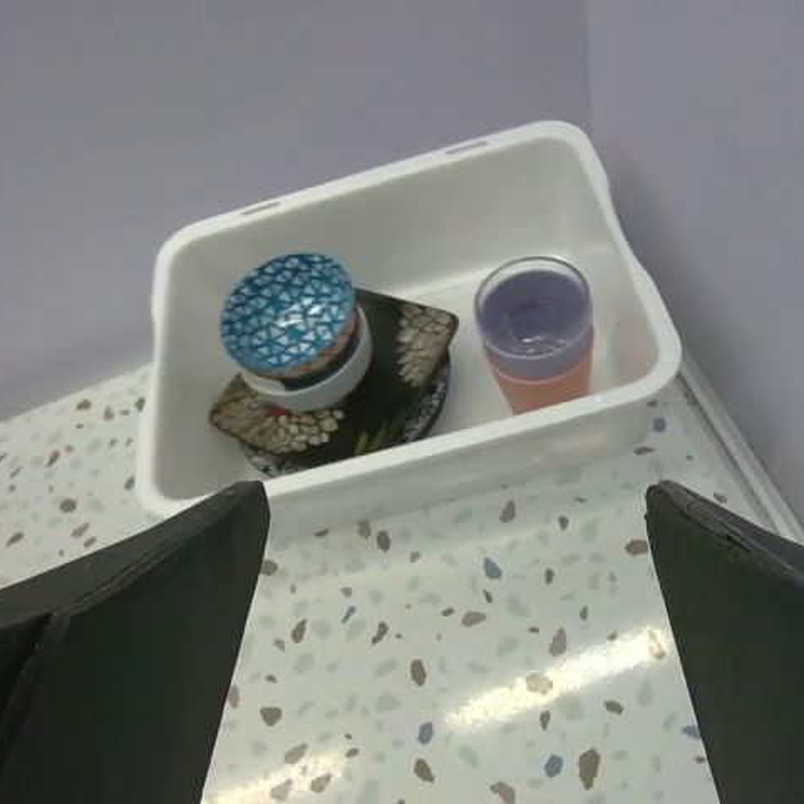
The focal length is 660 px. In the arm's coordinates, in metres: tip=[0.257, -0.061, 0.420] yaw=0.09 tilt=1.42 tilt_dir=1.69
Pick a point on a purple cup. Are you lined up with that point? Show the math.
Purple cup: pixel (533, 305)
Spot straight below the gripper: (574, 710)
Gap right in the image ~ 0.004 m
Gap up in the image ~ 0.264 m
Image right, in the arm's axes = (cos(yaw), sin(yaw)) = (cos(0.09), sin(0.09)) = (0.996, 0.090)
Image up, in the arm's axes = (-sin(yaw), cos(yaw)) = (-0.090, 0.996)
Move = gap right * image right + gap up * image up = 0.004 * (0.996, 0.090) + 0.264 * (-0.090, 0.996) = (-0.020, 0.263) m
Goal = tip + move = (0.257, -0.061) + (-0.020, 0.263) = (0.237, 0.202) m
Length of the move = sqrt((-0.020)**2 + 0.263**2) = 0.264 m
Lined up (within 0.02 m)? 0.264 >= 0.02, so no
